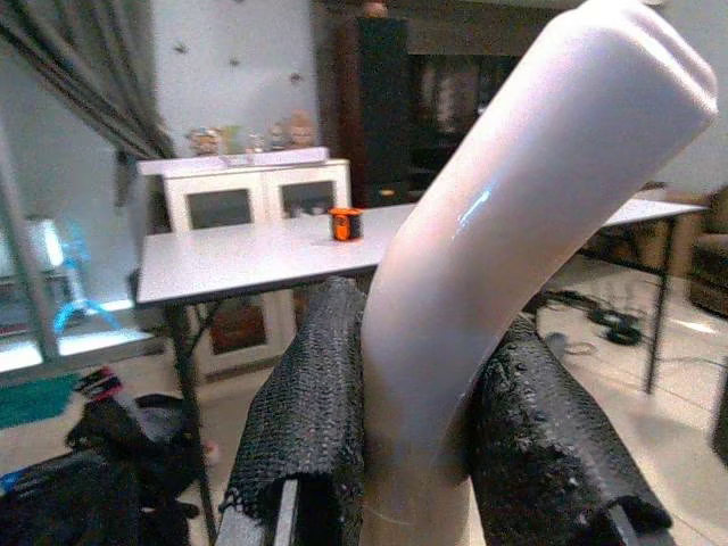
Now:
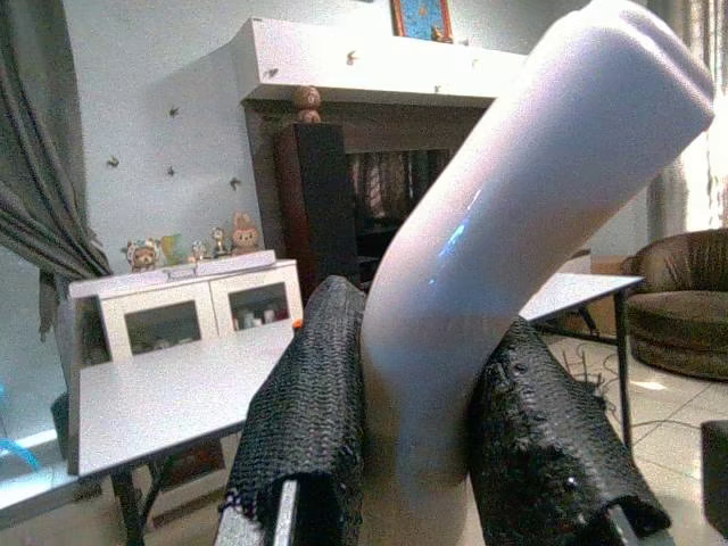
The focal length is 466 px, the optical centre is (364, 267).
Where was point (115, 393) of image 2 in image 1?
[171, 256]
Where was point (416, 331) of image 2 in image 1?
moved
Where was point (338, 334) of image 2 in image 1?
on the gripper
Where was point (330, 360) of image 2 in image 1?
on the gripper
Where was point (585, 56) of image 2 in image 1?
on the gripper
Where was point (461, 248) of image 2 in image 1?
moved
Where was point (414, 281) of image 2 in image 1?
moved
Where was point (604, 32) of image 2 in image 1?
on the gripper
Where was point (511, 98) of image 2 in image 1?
on the gripper
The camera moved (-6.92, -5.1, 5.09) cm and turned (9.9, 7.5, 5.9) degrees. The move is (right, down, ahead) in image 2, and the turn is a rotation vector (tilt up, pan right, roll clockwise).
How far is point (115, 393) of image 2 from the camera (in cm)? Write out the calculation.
In image 1: (171, 256)
Lens distortion: small
Without the rotation = (171, 256) rotated by (-9.9, -7.5, -5.9) degrees = (95, 364)
Parallax in y = 364 - 393 = -29 px
Pixels from centre = 364 - 267 = 97 px
Depth = (focal length * move down - pixels from centre * move ahead) / parallax = (466 * (-5.1) - 97 * 5.09) / (-29) = (-2376.6 - 493.73) / (-29) = -2870.33 / (-29) = 99.0 cm
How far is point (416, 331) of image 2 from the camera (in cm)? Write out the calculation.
In image 1: it moved, so can't triangulate
Depth by eye ≈ 6.6 cm
